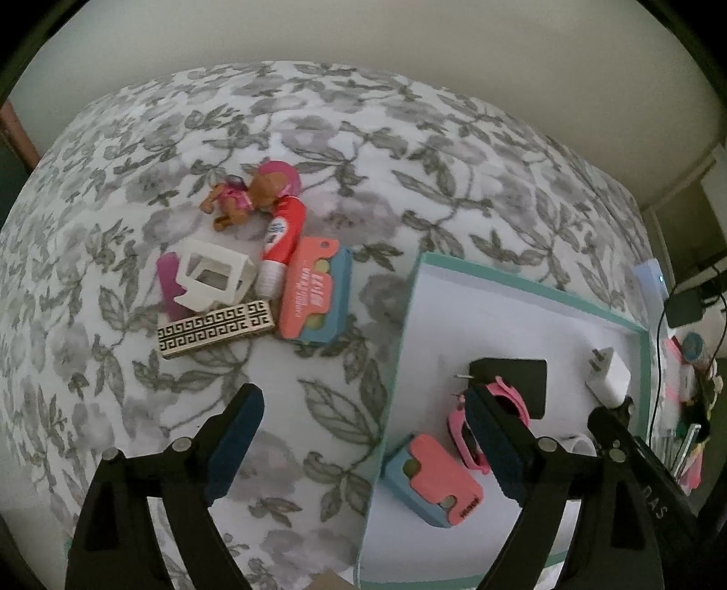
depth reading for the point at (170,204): 20.1 centimeters.
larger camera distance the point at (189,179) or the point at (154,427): The point at (189,179).
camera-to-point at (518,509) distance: 15.6 centimeters.
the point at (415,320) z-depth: 19.0 centimeters.
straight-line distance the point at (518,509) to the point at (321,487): 15.8 centimeters.
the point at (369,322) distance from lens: 19.0 centimeters.
